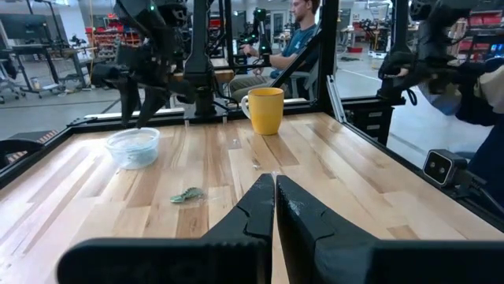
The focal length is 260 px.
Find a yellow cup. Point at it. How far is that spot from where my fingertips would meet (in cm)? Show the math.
Where the fingertips would meet: at (277, 189), depth: about 11.0 cm
Yellow cup: at (263, 111), depth: about 60.3 cm
Forward = object depth - fingertip depth = 60.3 - 11.0 = 49.3 cm
Right of the fingertips: about 1.2 cm
Down from the fingertips: about -9.7 cm
Total distance = sqrt(forward^2 + right^2 + down^2) = sqrt(49.3^2 + 1.2^2 + (-9.7)^2) = 50.3 cm
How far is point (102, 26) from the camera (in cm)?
403.5
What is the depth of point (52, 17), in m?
3.993
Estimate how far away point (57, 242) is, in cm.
32.6
